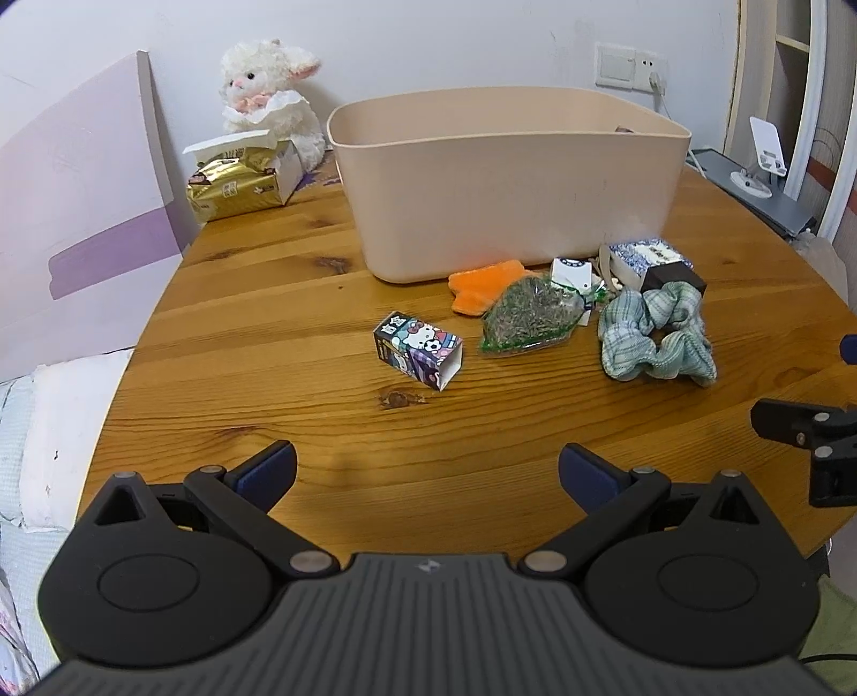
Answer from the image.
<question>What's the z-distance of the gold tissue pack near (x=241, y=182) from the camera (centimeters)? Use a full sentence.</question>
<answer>Looking through the camera, the gold tissue pack near (x=241, y=182) is about 41.4 cm away.</answer>
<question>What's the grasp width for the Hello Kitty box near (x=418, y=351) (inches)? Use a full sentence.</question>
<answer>From the image, the width of the Hello Kitty box near (x=418, y=351) is estimated at 1.3 in.</answer>
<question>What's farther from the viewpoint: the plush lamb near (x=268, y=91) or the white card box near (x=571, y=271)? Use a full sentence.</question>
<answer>Comparing the plush lamb near (x=268, y=91) with the white card box near (x=571, y=271), the object at greater depth is the plush lamb.</answer>
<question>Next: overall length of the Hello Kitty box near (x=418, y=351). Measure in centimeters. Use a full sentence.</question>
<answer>At full length, the Hello Kitty box near (x=418, y=351) measures close to 5.5 cm.</answer>
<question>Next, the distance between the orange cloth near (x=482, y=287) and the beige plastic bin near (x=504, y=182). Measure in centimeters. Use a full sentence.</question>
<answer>The distance from the orange cloth near (x=482, y=287) to the beige plastic bin near (x=504, y=182) is 7.0 cm.</answer>
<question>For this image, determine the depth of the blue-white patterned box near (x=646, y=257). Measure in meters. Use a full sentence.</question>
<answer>Measured from the camera, the blue-white patterned box near (x=646, y=257) is 0.272 m away.</answer>
